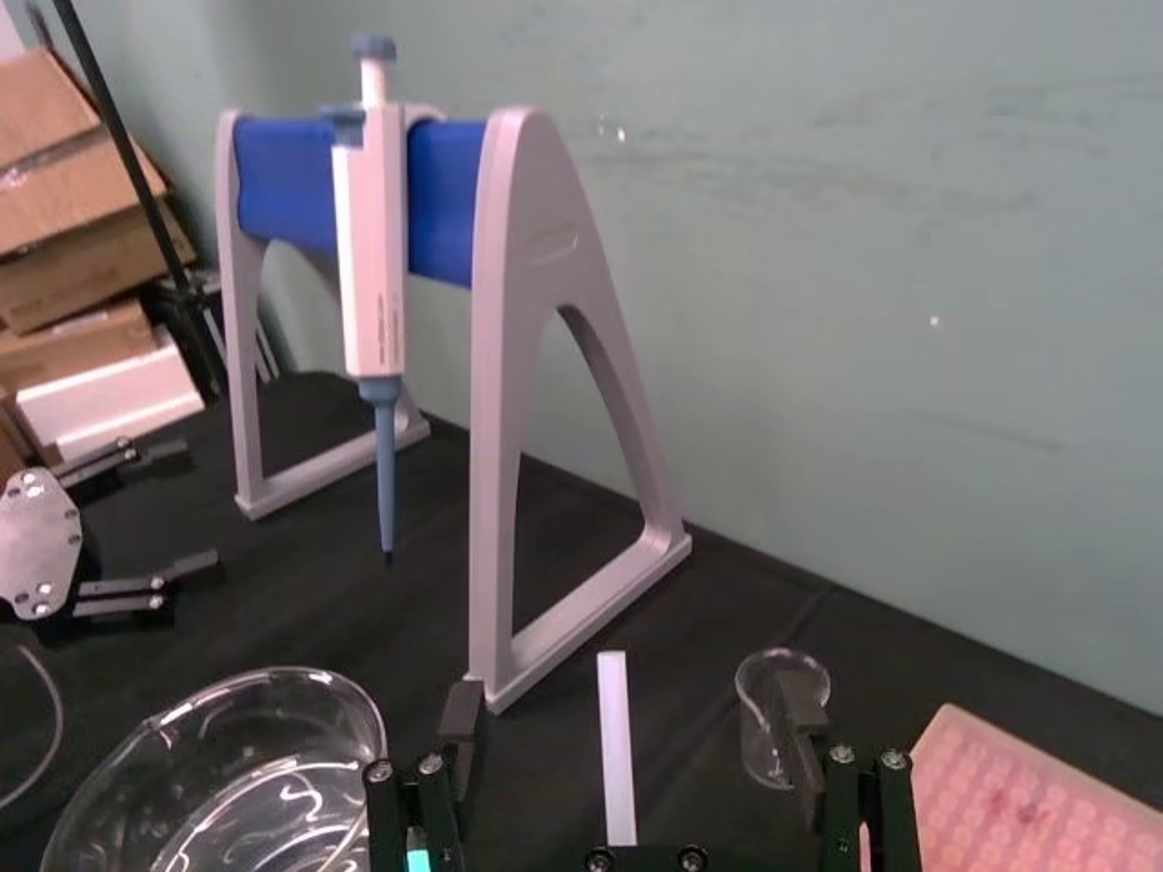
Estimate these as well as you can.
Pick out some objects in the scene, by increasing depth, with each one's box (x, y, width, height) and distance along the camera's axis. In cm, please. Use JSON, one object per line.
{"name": "clear glass bowl", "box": [40, 667, 347, 205], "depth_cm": 25.2}
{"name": "white and blue pipette", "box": [329, 35, 78, 526], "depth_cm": 30.4}
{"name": "small clear beaker", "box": [734, 649, 96, 141], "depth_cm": 31.4}
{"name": "black metal pole", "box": [53, 0, 138, 296], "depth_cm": 84.1}
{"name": "cardboard box", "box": [0, 49, 165, 285], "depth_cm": 143.4}
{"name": "cardboard box", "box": [0, 300, 156, 92], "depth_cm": 146.7}
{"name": "cardboard box", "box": [0, 429, 25, 58], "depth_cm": 161.6}

